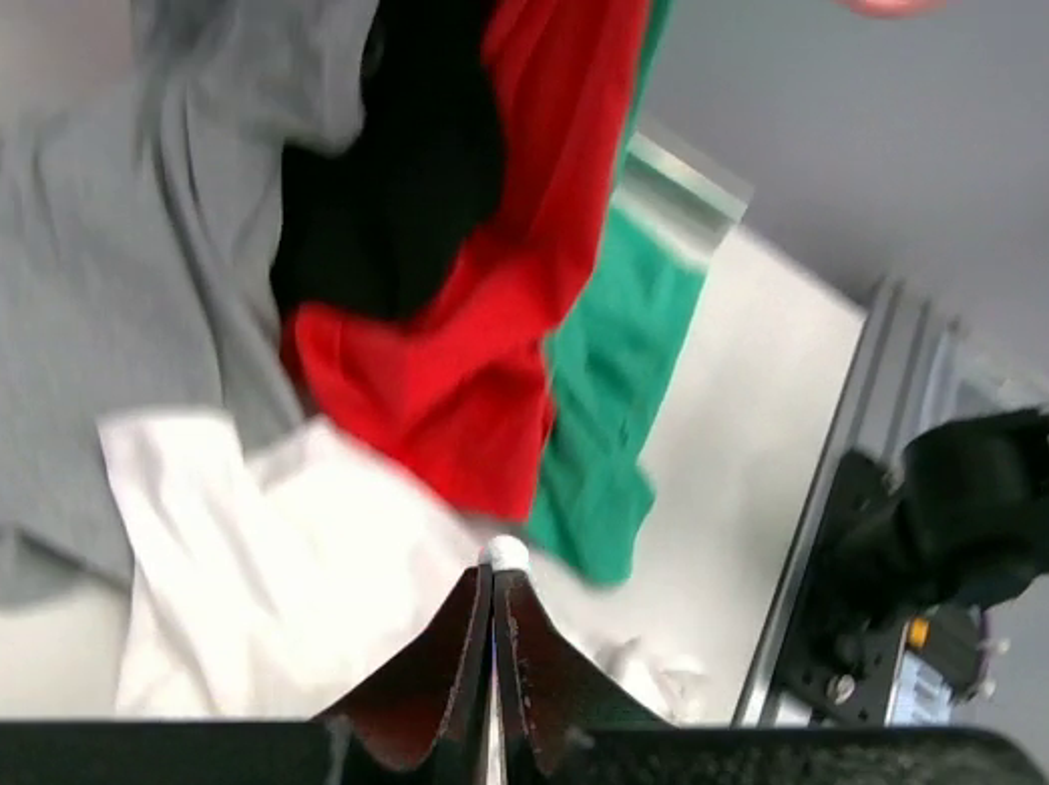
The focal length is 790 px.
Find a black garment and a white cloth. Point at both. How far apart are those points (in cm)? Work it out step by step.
Black garment: pixel (378, 219), depth: about 38.5 cm
White cloth: pixel (292, 567), depth: about 38.0 cm
Gap in the image plane: about 17.4 cm
Depth gap = 38.5 - 38.0 = 0.5 cm
Distance = sqrt(gap in the image plane^2 + depth gap^2) = sqrt(17.4^2 + 0.5^2) = 17.4 cm
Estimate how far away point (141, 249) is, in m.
0.377
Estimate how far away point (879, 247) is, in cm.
65.9
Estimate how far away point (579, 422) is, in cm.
44.1
